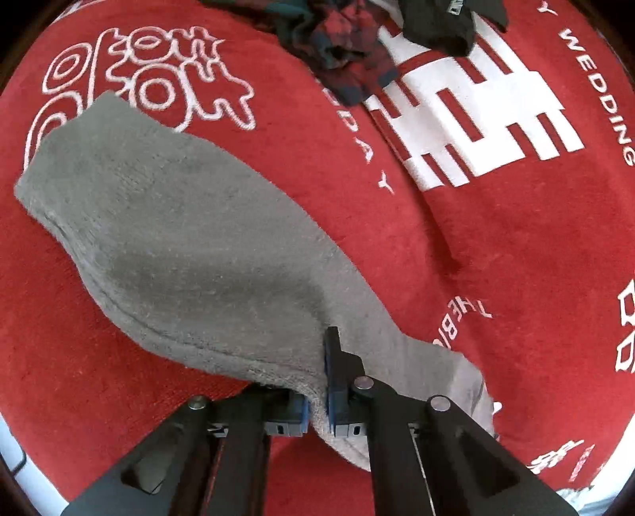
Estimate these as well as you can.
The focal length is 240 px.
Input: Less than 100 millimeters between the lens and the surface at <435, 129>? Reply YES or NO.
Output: NO
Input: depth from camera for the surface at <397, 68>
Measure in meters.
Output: roughly 0.222 meters
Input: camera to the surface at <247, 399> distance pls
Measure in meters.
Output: roughly 0.071 meters
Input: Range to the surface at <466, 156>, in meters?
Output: roughly 0.240 meters
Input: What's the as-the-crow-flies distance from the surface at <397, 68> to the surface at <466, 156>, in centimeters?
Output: roughly 14.5 centimeters
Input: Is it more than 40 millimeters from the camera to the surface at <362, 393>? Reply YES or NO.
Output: YES
